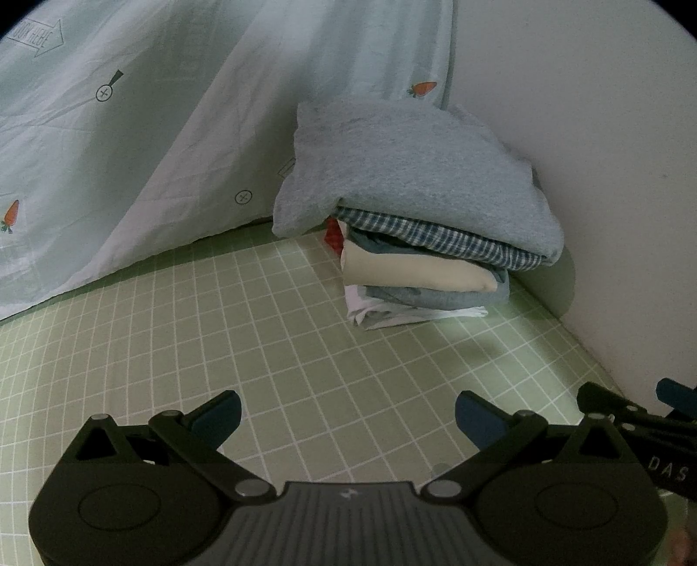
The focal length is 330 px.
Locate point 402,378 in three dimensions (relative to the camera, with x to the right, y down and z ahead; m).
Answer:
(0.061, 0.092, 0.357)

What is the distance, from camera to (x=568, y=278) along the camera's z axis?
406 mm

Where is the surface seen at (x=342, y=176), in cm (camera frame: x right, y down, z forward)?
(-0.7, -12.8, 32.4)

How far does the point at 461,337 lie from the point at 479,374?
61 millimetres

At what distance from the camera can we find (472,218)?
1.087 ft

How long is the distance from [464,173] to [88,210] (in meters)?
0.563

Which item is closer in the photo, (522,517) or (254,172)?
(522,517)

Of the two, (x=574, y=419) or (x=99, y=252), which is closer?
(x=574, y=419)

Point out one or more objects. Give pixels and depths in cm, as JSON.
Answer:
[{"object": "green grid-pattern sheet", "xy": [218, 331], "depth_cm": 39.8}, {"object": "hanging carrot-print fabric", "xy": [109, 153], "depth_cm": 34.2}]

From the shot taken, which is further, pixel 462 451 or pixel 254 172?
pixel 254 172

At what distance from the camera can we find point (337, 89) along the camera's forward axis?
1.536ft

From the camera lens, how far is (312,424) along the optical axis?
30.9 cm

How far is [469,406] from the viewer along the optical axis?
11.1cm

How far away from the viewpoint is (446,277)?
32.4 cm

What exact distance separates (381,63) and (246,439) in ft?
2.092

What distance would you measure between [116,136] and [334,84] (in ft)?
1.181

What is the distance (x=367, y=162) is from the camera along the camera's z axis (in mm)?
336

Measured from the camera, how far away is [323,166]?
0.345 meters
